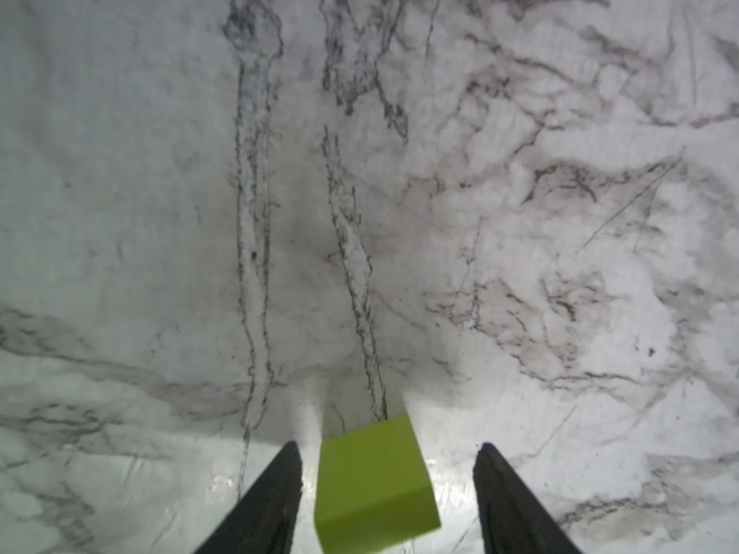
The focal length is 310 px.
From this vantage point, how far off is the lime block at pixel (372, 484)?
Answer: 3.2 inches
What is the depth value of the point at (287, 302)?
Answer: 3.7 inches
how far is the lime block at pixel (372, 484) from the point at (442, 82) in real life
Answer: 4.2 inches
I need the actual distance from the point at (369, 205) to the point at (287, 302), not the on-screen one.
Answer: 1.4 inches
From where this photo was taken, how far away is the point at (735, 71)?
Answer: 3.8 inches
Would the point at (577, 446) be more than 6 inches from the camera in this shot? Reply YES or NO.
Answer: NO
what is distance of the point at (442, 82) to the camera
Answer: 3.5 inches
